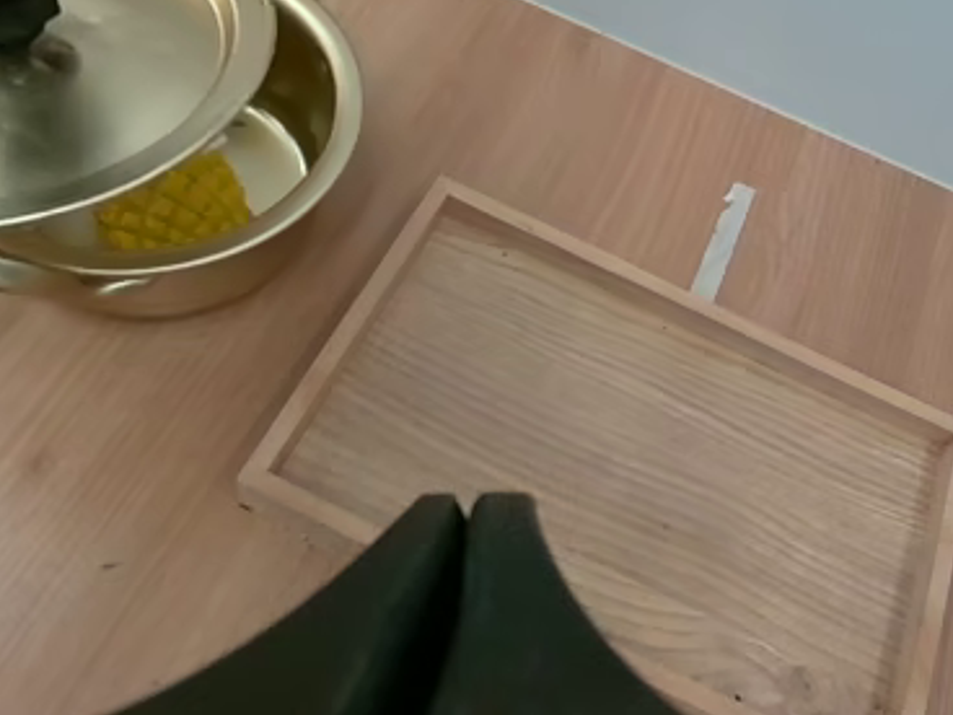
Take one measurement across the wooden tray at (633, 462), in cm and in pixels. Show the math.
True size ≈ 26.1 cm
Opposite edges: (340, 323), (942, 629)
Size in the image = √((942 − 340)² + (629 − 323)²) = 675 px
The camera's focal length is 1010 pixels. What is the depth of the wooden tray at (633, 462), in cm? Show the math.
Distance from the camera = focal length × true size / size in the image = 1010 × 26.1 / 675 = 39.1 cm
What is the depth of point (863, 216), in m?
0.51
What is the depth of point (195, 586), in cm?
35.7
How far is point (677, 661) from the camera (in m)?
0.37
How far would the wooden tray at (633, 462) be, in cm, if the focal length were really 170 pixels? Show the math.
Distance from the camera = focal length × true size / size in the image = 170 × 26.1 / 675 = 6.6 cm
